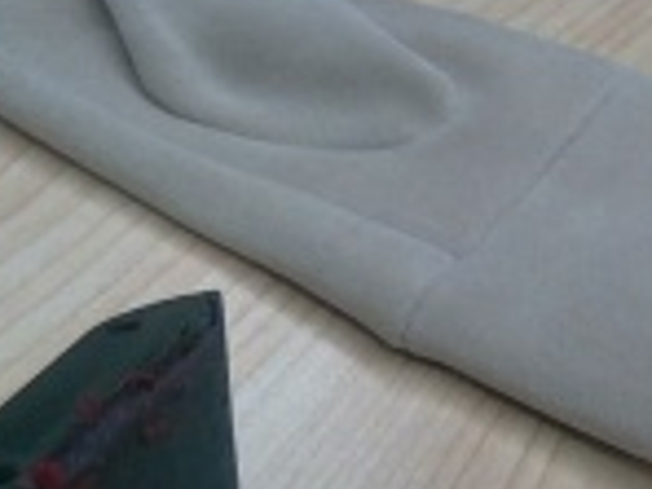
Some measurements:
**Question:** pixel 486,486 vs pixel 618,41, which is further away
Answer in JSON.
**Answer:** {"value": "pixel 618,41"}

**Question:** Measure the straight-line distance from pixel 486,486 to pixel 204,103. Give it in centimeters. Answer in JSON.
**Answer:** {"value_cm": 9.7}

**Question:** Quick sanity check: pixel 77,125 more than 25 centimeters out from the camera? Answer in JSON.
**Answer:** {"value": false}

**Question:** Give me the range from the camera to pixel 204,103. Give it in centimeters. Answer in JSON.
**Answer:** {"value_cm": 19.6}

**Question:** Find the distance between pixel 504,266 and the camera. Give it in centimeters. Answer in JSON.
**Answer:** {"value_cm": 16.2}

